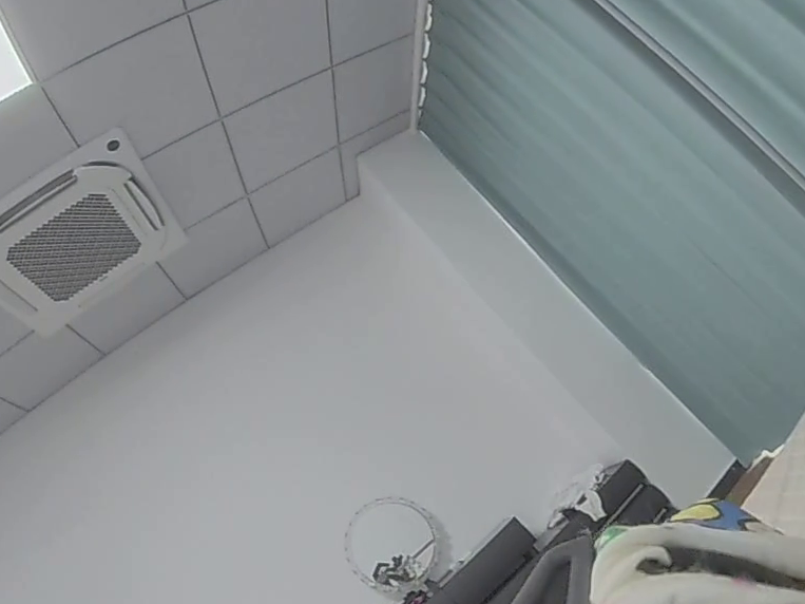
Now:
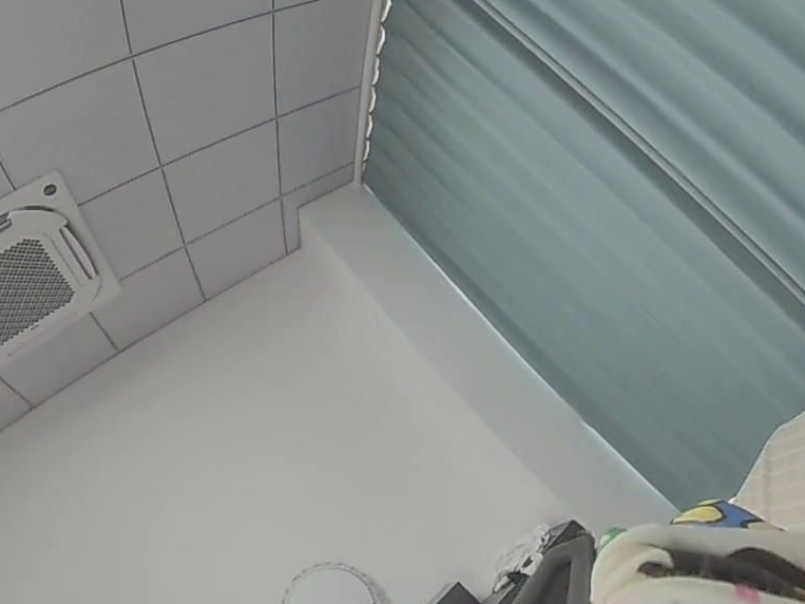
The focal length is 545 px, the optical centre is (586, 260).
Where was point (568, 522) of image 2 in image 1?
[620, 463]
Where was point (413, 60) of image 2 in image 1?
[465, 5]
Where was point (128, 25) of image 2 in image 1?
out of view
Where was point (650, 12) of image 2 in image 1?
out of view
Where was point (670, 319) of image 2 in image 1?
[726, 260]
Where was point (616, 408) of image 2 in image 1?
[671, 349]
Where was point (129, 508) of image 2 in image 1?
[198, 448]
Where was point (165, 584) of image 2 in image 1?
[232, 520]
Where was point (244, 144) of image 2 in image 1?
[301, 94]
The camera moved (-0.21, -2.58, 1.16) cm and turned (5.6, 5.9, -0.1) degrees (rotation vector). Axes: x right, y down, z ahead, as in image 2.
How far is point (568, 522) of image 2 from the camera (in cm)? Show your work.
Same point in image 1: (620, 463)
Lens distortion: too large to triangulate
Estimated depth ≈ 277.9 cm
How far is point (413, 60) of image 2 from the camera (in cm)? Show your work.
Same point in image 1: (465, 5)
Lens distortion: too large to triangulate
Estimated depth ≈ 250.8 cm
